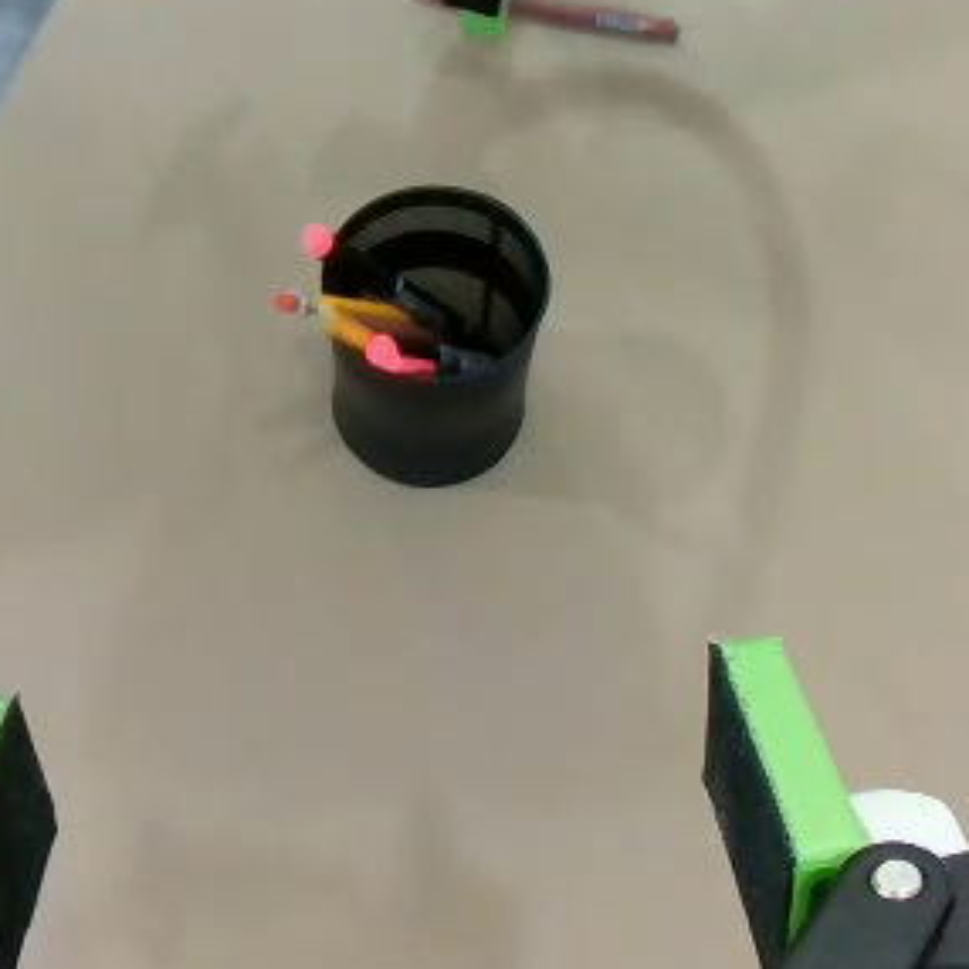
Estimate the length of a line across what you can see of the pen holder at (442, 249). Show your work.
Real size ≈ 12.1 cm
Edges: (435, 188), (435, 486)
Size in the image = 486 − 188 = 298 px
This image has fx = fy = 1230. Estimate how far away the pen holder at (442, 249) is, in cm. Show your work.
Distance from the camera = focal length × real size ÷ size in the image = 1230 × 12.1 ÷ 298 = 49.9 cm
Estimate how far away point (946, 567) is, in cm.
48.5
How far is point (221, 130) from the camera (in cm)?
59.6
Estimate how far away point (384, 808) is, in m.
0.448
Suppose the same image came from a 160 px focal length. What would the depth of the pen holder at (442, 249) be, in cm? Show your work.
Distance from the camera = focal length × real size ÷ size in the image = 160 × 12.1 ÷ 298 = 6.5 cm
